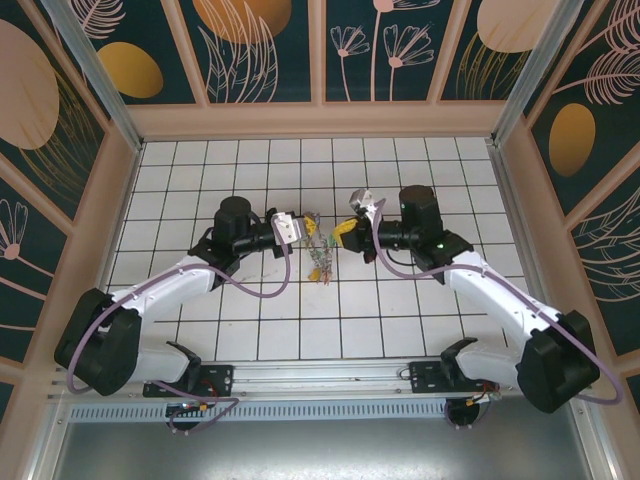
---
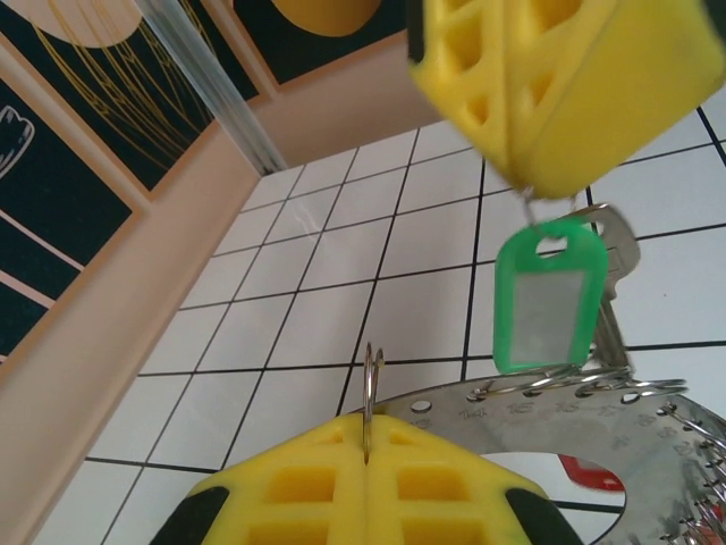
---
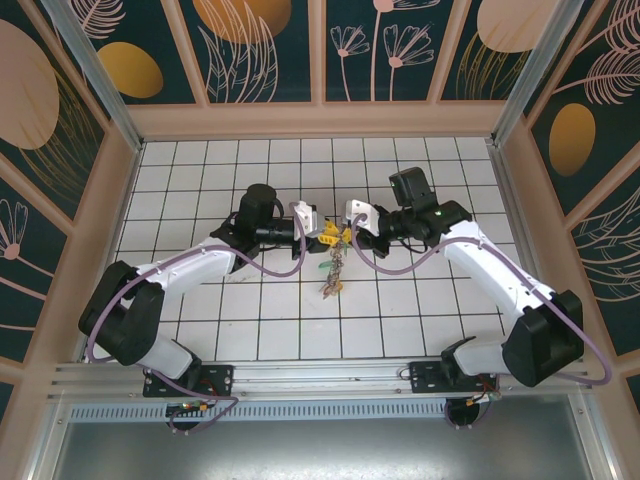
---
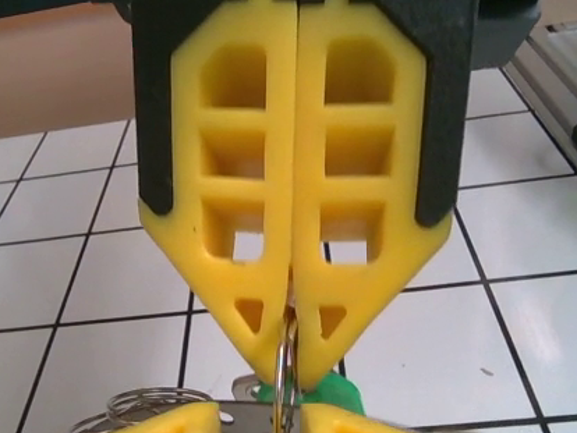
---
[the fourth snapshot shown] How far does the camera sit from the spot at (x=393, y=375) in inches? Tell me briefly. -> Approximately 12.8 inches.
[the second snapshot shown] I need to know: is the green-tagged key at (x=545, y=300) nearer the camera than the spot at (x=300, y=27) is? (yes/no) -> yes
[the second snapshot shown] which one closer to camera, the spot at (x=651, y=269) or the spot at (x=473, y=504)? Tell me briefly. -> The spot at (x=473, y=504), it seems.
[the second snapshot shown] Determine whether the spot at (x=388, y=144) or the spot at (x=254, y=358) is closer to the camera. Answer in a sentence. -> The spot at (x=254, y=358) is nearer.
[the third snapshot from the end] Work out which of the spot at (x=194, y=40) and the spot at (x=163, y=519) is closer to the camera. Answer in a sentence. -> The spot at (x=163, y=519) is nearer.
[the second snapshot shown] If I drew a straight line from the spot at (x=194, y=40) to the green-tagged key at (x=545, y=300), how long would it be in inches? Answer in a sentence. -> The distance is about 30.3 inches.
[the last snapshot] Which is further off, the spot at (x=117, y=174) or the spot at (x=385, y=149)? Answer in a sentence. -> The spot at (x=117, y=174) is the farther one.
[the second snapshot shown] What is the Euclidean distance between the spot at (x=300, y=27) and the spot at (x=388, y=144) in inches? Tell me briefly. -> Best guess: 8.7 inches.
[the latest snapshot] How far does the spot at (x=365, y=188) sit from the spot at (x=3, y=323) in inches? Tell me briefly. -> Straight line: 15.3 inches.
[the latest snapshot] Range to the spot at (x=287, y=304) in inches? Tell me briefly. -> Estimated at 3.6 inches.
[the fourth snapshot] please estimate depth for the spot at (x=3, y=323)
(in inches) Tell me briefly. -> 15.5 inches, roughly.
